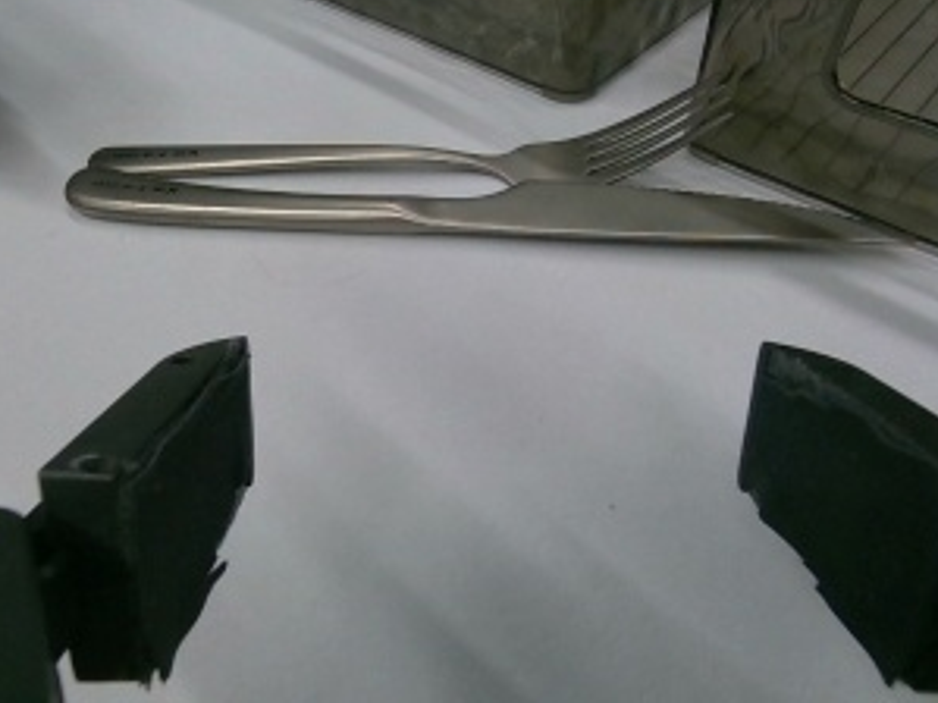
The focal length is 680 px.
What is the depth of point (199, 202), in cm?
19.6
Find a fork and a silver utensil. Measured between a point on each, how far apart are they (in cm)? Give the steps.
Fork: pixel (597, 158), depth ≈ 19.5 cm
Silver utensil: pixel (534, 208), depth ≈ 18.4 cm
Gap in the image plane ≈ 2.6 cm
Depth gap = 19.5 - 18.4 = 1.1 cm
Distance = √(gap in the image plane² + depth gap²) = √(2.6² + 1.1²) = 2.8 cm
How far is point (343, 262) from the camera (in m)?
0.181
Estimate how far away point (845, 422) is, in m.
0.075
